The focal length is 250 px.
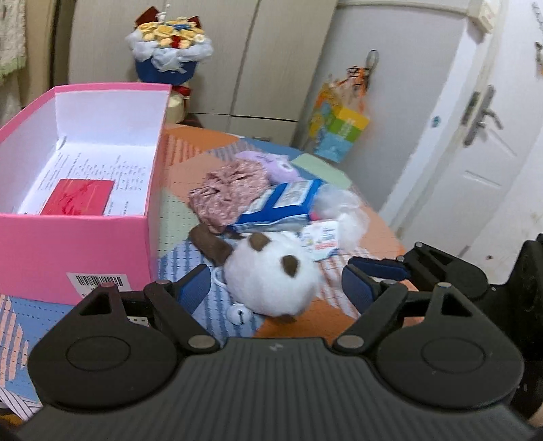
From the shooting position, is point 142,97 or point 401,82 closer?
point 142,97

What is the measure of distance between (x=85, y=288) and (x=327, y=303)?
22.9 centimetres

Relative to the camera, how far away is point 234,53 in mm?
853

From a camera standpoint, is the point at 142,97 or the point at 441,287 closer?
the point at 441,287

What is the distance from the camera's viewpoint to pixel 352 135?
2.534ft

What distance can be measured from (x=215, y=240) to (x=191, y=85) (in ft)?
2.804

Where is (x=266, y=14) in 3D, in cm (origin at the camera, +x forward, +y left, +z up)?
(77.6, 3.0, 76.6)

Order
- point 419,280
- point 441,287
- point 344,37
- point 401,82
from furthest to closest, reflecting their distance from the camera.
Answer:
point 344,37
point 401,82
point 419,280
point 441,287

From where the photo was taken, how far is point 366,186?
2.652 ft

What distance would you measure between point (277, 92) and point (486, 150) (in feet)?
2.971

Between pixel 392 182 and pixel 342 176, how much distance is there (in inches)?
11.10

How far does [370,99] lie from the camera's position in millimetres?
772

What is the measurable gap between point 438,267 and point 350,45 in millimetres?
992

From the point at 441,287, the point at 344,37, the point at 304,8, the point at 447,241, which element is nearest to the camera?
the point at 441,287

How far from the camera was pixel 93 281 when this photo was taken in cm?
14.4

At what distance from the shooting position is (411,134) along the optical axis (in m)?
0.627

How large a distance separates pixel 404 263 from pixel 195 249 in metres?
0.206

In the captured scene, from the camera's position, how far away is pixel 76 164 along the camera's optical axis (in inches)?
11.40

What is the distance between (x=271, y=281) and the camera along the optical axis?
0.608ft

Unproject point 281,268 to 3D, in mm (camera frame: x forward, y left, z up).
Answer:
(188, -6, -44)

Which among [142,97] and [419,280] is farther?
[142,97]

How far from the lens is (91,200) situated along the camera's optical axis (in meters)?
0.248

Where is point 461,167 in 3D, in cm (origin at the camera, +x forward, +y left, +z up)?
(68.0, -63.5, 14.3)
